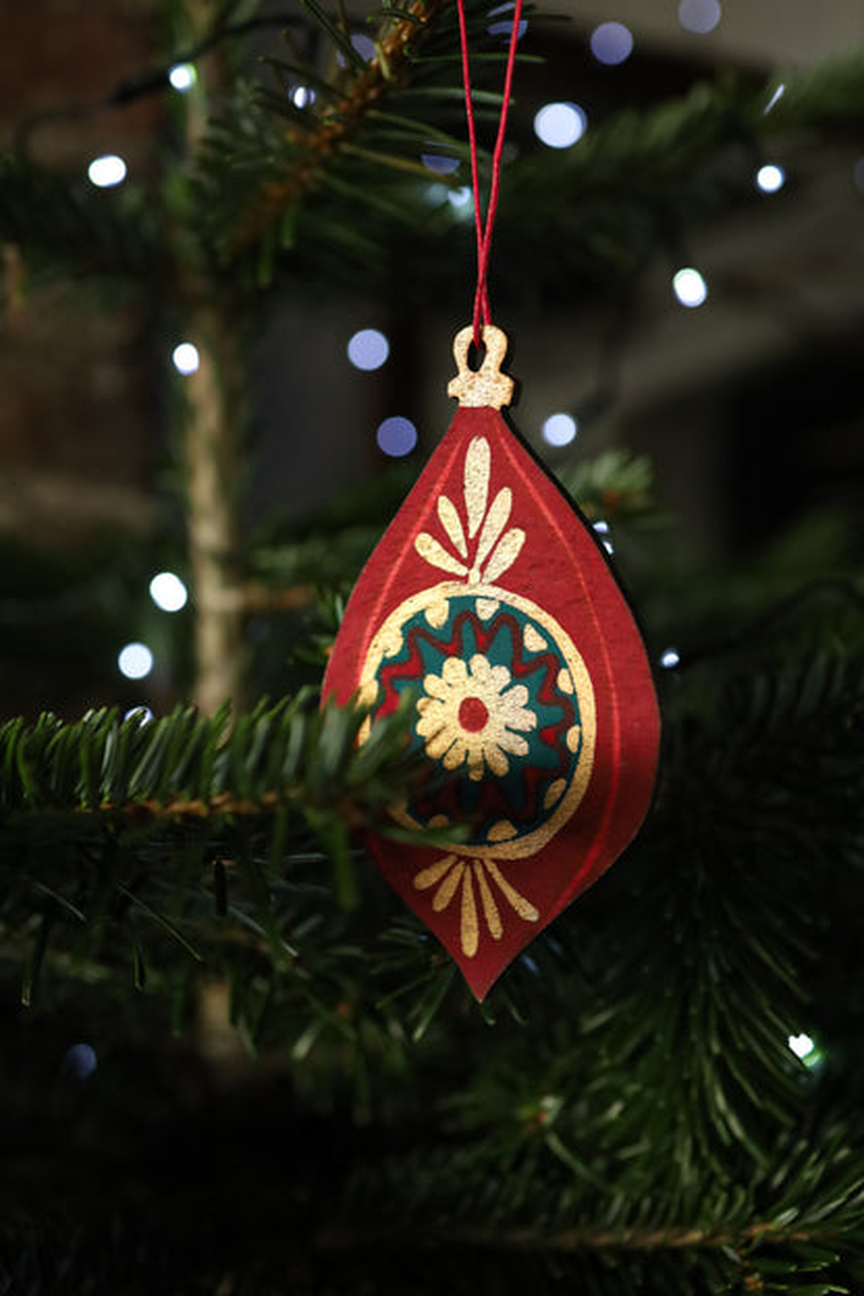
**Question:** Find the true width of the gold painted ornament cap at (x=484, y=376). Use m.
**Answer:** 0.011 m.

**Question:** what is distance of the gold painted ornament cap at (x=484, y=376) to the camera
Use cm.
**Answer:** 22.1 cm.

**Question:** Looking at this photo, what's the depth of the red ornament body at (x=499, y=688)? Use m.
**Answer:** 0.211 m.

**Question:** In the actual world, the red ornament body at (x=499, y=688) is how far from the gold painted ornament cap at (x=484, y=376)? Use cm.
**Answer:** 4.2 cm.

